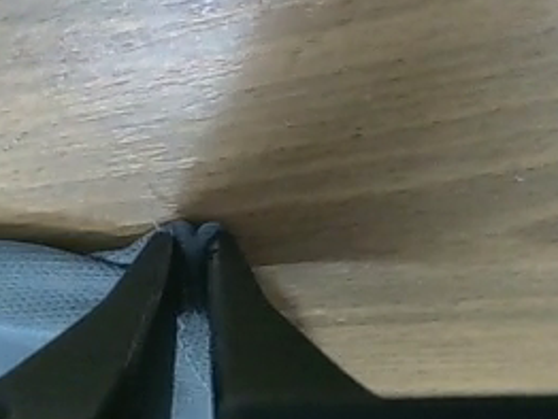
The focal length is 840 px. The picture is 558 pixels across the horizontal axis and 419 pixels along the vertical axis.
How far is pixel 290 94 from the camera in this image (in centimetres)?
12.7

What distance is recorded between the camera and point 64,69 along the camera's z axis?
13.4 cm

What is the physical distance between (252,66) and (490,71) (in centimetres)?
3.5

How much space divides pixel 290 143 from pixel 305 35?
20 millimetres

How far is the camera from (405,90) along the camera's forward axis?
0.401 ft

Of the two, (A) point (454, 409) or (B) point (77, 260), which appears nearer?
(A) point (454, 409)

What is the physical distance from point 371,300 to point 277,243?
0.020 meters

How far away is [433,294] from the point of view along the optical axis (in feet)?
0.484

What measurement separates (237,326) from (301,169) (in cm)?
4.2

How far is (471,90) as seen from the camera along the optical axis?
4.72 inches

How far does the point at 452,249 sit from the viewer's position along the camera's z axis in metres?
0.140

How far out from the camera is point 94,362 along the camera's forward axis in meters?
0.089

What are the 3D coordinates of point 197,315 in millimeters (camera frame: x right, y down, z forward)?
(-15, 19, 156)

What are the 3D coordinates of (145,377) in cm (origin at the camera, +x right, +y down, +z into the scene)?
(-1.5, 1.8, 9.2)

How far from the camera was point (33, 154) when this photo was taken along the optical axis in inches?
5.84

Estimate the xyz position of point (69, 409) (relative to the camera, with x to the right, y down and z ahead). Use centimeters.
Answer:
(-1.9, 1.8, 7.5)

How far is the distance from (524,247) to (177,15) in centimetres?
6.6

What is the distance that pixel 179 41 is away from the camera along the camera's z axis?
126 mm
